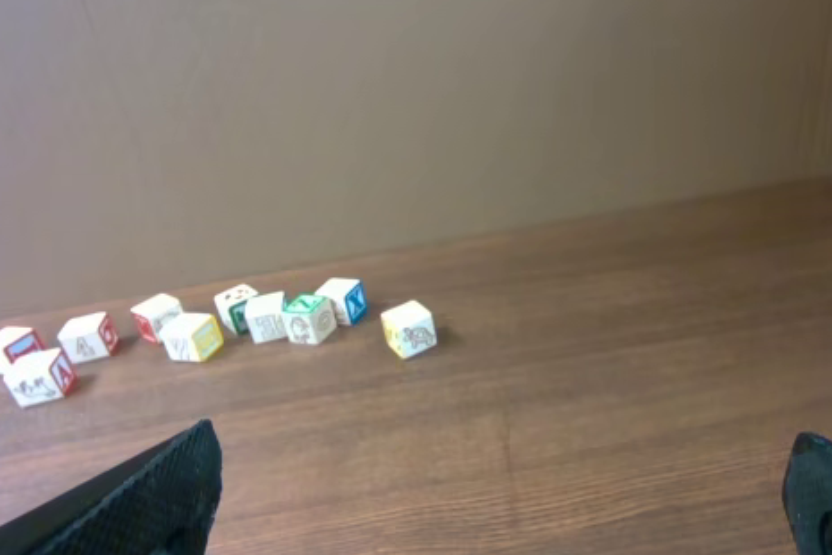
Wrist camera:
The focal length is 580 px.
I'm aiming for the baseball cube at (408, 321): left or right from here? left
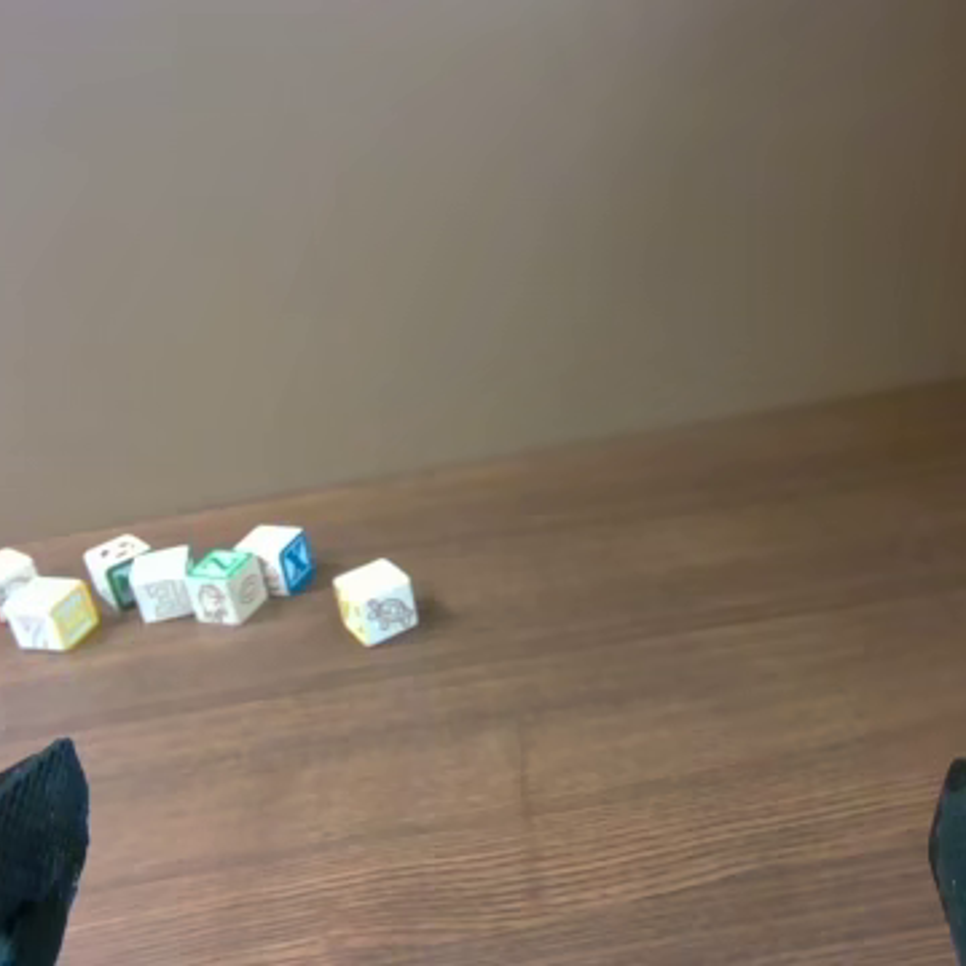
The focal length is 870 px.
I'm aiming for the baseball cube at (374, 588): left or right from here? left
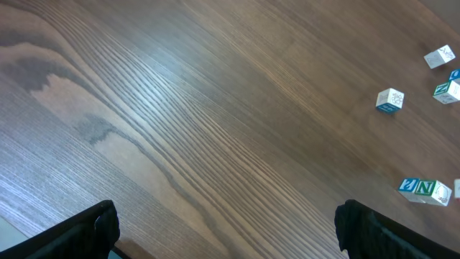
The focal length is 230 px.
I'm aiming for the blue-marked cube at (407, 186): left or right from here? right
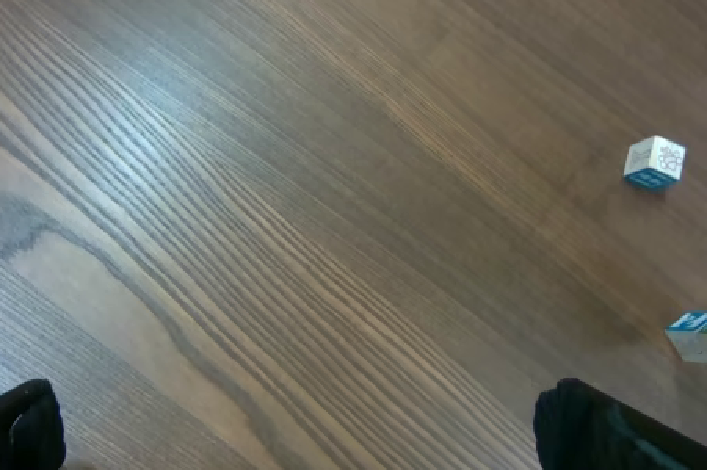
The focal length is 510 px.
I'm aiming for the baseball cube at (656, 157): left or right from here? right
